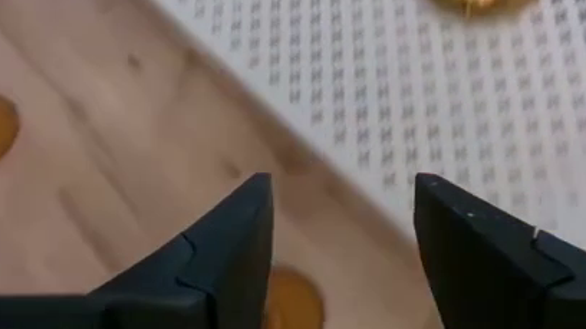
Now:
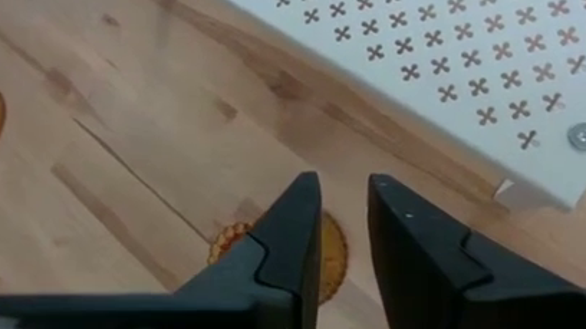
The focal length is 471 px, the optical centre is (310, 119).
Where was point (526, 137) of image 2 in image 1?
hidden
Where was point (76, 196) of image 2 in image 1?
[75, 223]
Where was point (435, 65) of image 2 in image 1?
hidden
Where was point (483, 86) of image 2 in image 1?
hidden
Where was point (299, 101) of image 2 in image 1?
[300, 174]
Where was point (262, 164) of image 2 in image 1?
hidden
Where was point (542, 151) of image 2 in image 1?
hidden
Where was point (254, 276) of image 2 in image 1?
on the gripper
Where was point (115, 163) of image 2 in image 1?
[119, 199]
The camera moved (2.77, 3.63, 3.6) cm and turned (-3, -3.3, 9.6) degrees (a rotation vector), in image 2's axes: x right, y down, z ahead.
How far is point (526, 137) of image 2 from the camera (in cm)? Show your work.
In image 1: hidden, so can't triangulate
Depth ≈ 16.3 cm
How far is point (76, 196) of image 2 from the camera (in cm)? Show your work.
In image 1: (75, 223)
Lens distortion: small
Without the rotation = (75, 223) rotated by (3, 3.3, -9.6) degrees = (128, 229)
Disparity in x = 128 - 76 = 52 px
Pixels from centre = 128 - 310 = -182 px
Depth = (focal length · move right - pixels from centre · move ahead) / disparity = (471 · 2.77 - (-182) · 3.6) / 52 = (1304.67 - (-655.2)) / 52 = 1959.87 / 52 = 37.7 cm
